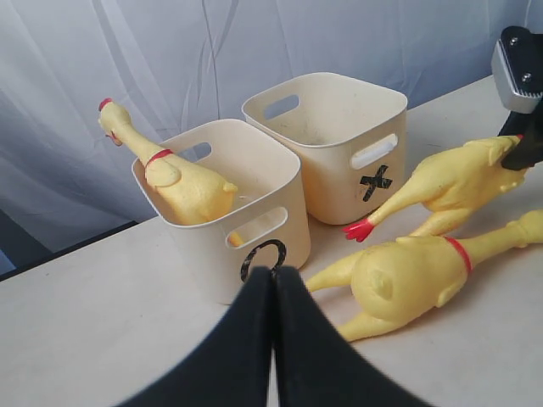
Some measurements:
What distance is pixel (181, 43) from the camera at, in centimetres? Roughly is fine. Roughly 76 centimetres from the viewpoint.
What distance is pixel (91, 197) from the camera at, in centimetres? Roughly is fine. Roughly 93 centimetres from the viewpoint.
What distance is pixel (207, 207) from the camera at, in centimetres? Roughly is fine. Roughly 54 centimetres from the viewpoint.
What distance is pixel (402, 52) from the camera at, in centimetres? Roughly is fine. Roughly 92 centimetres from the viewpoint.
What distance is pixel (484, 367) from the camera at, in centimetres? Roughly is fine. Roughly 40 centimetres from the viewpoint.
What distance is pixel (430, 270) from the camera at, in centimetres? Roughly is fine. Roughly 44 centimetres from the viewpoint.
